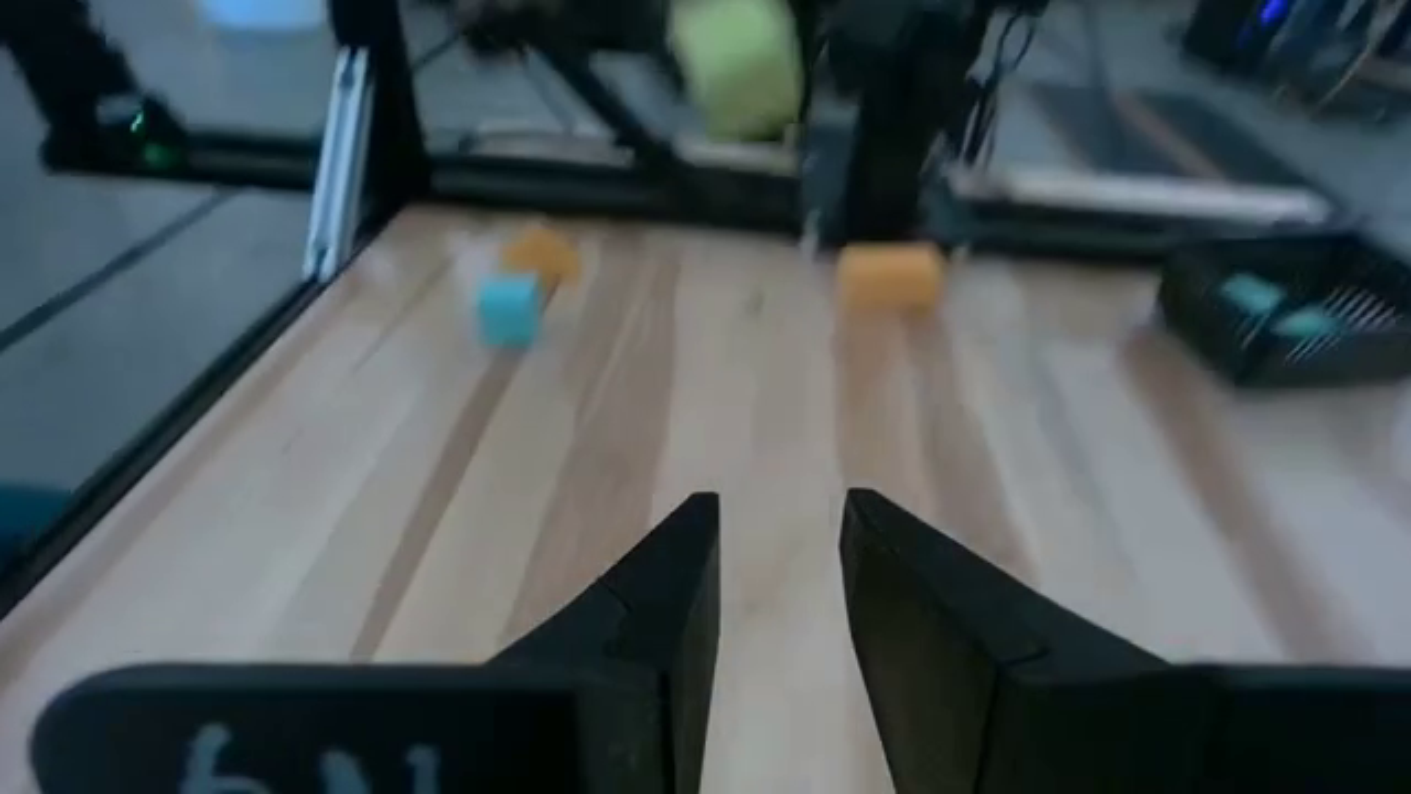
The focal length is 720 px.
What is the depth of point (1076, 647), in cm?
6.1
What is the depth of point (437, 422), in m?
0.363
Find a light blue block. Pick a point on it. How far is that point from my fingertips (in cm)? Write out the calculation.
Where the fingertips would meet: pixel (782, 524), depth: about 10.9 cm
Light blue block: pixel (508, 301), depth: about 40.3 cm
Forward = object depth - fingertip depth = 40.3 - 10.9 = 29.4 cm
Right of the fingertips: about -12.5 cm
Down from the fingertips: about -7.5 cm
Total distance = sqrt(forward^2 + right^2 + down^2) = sqrt(29.4^2 + (-12.5)^2 + (-7.5)^2) = 32.8 cm
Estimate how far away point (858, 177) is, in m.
0.501
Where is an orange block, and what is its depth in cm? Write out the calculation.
Pixel: (889, 272)
Opposite edges: (838, 276), (942, 276)
Apparent size = 942 - 838 = 104 px
Physical size: about 6.8 cm
Distance from the camera = focal length * physical size / apparent size = 720 * 6.8 / 104 = 47.1 cm
